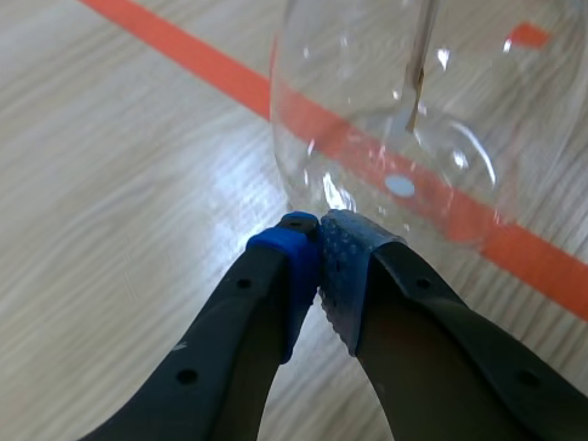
Which is the far one, the point at (x=484, y=235) or the point at (x=273, y=67)?
Answer:
the point at (x=273, y=67)
Tell which is farther away: the point at (x=192, y=54) or the point at (x=159, y=202).
Answer:
the point at (x=192, y=54)
Distance from camera: which is greater, the point at (x=224, y=4) or the point at (x=124, y=338)?
Answer:
the point at (x=224, y=4)
how far away is the point at (x=564, y=114) from the camera in this shot
Answer:
around 20.3 centimeters
Compute the norm of the vector from the point at (x=564, y=114) to the point at (x=124, y=338).
Answer:
around 19.7 centimeters
Tell me how far it is between the point at (x=484, y=235) and the point at (x=273, y=67).
Answer:
around 12.7 centimeters
Now find how far the point at (x=192, y=54) is from the point at (x=159, y=202).
Answer:
around 9.5 centimeters
